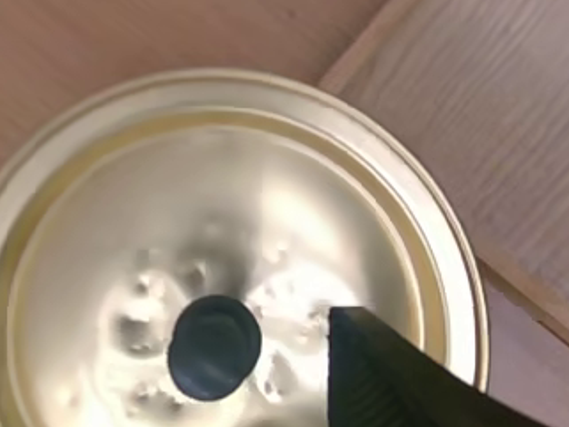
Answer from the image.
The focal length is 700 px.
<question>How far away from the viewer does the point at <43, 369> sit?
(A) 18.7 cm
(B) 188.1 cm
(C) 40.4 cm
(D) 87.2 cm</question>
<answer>A</answer>
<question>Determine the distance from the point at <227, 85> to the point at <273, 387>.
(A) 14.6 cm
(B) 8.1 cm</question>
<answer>B</answer>
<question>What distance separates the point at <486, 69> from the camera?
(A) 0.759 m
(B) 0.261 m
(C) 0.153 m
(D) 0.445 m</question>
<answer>B</answer>
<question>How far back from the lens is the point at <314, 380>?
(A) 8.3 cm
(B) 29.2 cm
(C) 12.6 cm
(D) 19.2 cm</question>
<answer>D</answer>
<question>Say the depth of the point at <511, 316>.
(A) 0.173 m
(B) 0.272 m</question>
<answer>B</answer>
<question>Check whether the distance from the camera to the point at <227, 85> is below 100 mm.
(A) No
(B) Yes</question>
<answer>A</answer>
